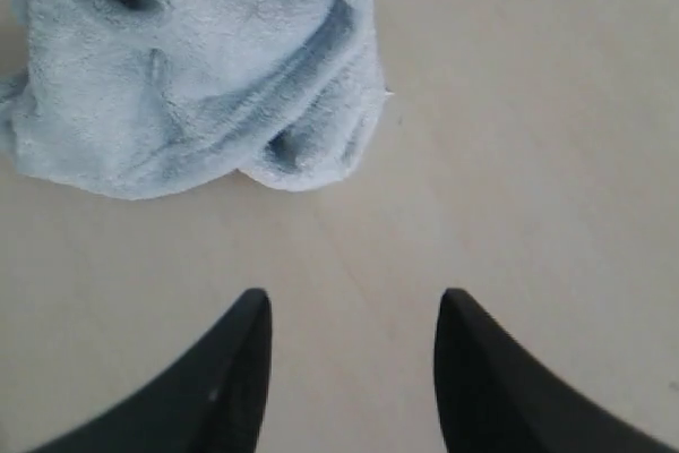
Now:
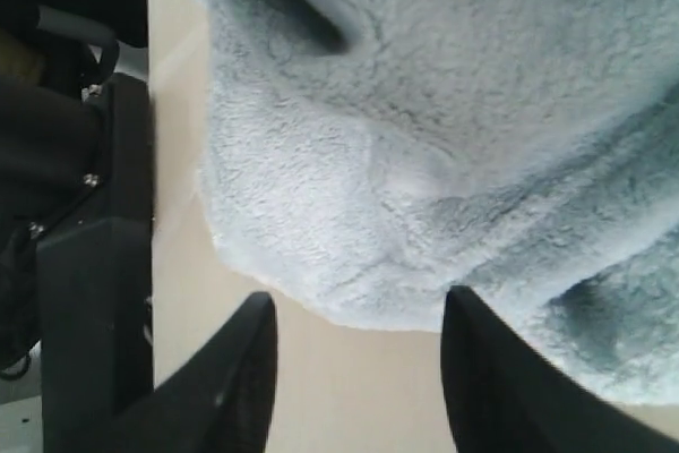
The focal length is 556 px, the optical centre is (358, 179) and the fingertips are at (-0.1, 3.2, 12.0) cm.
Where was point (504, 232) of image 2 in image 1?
[240, 113]
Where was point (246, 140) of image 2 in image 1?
[64, 64]
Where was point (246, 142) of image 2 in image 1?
[64, 65]
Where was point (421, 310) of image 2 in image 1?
[197, 165]
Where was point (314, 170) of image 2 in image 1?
[114, 86]
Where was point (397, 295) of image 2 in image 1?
[178, 164]
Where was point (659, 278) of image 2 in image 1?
[309, 125]
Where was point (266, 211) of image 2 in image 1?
[80, 116]
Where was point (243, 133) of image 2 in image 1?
[62, 58]
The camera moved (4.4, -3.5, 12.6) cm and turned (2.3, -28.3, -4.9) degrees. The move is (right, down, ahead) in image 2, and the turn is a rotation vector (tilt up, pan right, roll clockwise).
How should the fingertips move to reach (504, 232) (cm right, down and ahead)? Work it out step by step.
In image 1: (240, 113)
Lens distortion: small
With the camera's turn undone = (240, 113) rotated by (-2.3, 28.3, 4.9) degrees = (526, 137)
Shift in y = 137 - 232 = -95 px
Pixels from centre = 137 - 179 = -42 px
Depth = (focal length * move down - pixels from centre * move ahead) / shift = (556 * (-3.5) - (-42) * 12.6) / (-95) = (-1946 - (-529.2)) / (-95) = -1416.8 / (-95) = 14.9 cm
Right of the camera = (x - centre x) * depth / focal length = (504 - 358) * 14.9 / 556 = 3.9 cm
Down from the camera = (y - centre y) * depth / focal length = (232 - 179) * 14.9 / 556 = 1.4 cm
From the fingertips = (right, down, depth) - fingertips = (3.9, 1.4, 14.9) - (-0.1, 3.2, 12.0) = (4.0, -1.8, 2.9) cm
Between the fingers? no
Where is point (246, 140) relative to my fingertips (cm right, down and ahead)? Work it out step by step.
In image 1: (64, 64)
Lens distortion: small
With the camera's turn undone = (64, 64) rotated by (-2.3, 28.3, 4.9) degrees = (371, 88)
Shift in x = 371 - 246 = 125 px
Pixels from centre = 371 - 358 = 13 px
Depth = (focal length * move right - pixels from centre * move ahead) / shift = (556 * 4.4 - 13 * 12.6) / 125 = (2446.4 - 163.8) / 125 = 2282.6 / 125 = 18.3 cm
Right of the camera = (x - centre x) * depth / focal length = (246 - 358) * 18.3 / 556 = -3.7 cm
Down from the camera = (y - centre y) * depth / focal length = (140 - 179) * 18.3 / 556 = -1.3 cm
From the fingertips = (right, down, depth) - fingertips = (-3.7, -1.3, 18.3) - (-0.1, 3.2, 12.0) = (-3.6, -4.5, 6.3) cm
Between the fingers? no
